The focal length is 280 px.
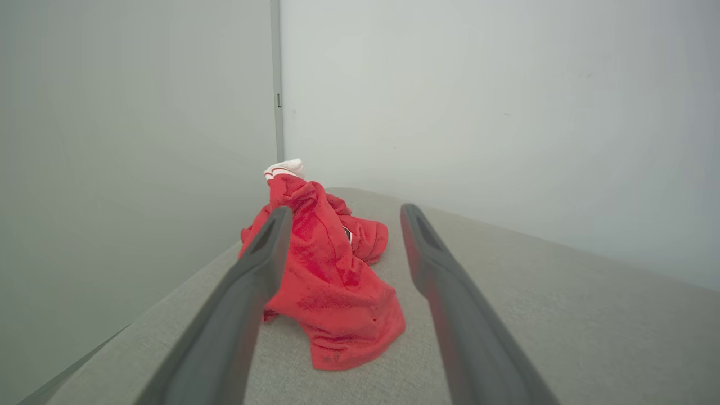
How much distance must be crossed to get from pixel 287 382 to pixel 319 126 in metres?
0.626

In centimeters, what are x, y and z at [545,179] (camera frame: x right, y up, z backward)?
(38.7, 2.9, -55.3)

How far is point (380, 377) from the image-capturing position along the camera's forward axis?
8.74 inches

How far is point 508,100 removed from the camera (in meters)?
0.536

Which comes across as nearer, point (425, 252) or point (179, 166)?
point (425, 252)

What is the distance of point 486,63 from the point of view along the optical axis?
0.529m

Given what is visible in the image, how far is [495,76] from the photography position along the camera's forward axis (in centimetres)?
53.1

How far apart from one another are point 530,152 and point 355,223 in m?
0.433

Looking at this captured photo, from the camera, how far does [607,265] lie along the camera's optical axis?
1.235ft

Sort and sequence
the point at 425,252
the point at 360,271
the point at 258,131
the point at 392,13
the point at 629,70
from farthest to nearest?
1. the point at 258,131
2. the point at 392,13
3. the point at 629,70
4. the point at 360,271
5. the point at 425,252

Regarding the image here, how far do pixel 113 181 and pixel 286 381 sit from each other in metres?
0.442

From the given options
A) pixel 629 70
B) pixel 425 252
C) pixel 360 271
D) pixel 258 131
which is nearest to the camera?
pixel 425 252

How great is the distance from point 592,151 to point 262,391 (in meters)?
0.642

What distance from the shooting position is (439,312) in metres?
0.069

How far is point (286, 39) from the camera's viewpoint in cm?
68.7

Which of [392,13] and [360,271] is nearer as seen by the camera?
[360,271]

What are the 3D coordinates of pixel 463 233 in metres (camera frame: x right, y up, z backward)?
(0.164, -0.061, -0.423)

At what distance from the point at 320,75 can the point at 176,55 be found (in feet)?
1.033

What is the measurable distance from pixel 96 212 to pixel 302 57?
0.537 metres

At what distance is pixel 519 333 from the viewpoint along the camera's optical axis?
0.860ft

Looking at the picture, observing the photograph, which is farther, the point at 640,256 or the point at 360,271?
the point at 640,256

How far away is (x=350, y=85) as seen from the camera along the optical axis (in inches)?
26.03

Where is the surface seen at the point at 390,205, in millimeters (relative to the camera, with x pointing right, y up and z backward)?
(58, -20, -490)
